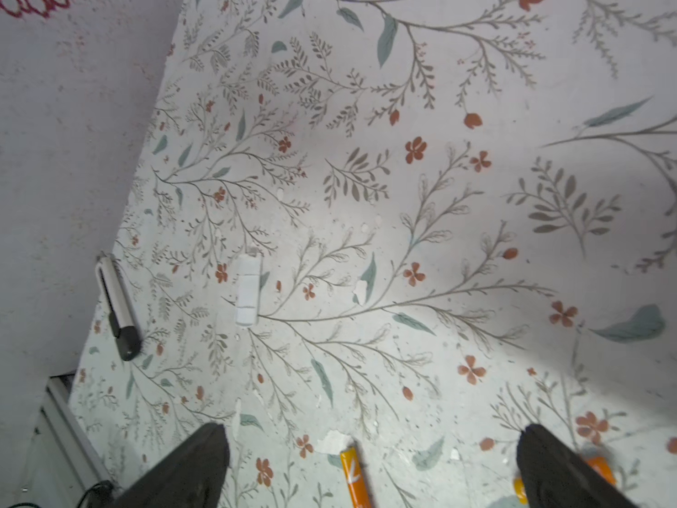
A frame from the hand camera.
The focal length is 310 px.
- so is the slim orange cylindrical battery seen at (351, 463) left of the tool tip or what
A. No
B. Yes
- B. Yes
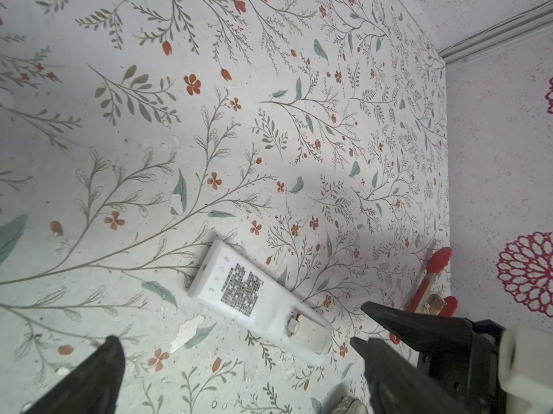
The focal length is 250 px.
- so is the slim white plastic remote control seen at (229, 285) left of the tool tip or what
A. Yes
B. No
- A. Yes
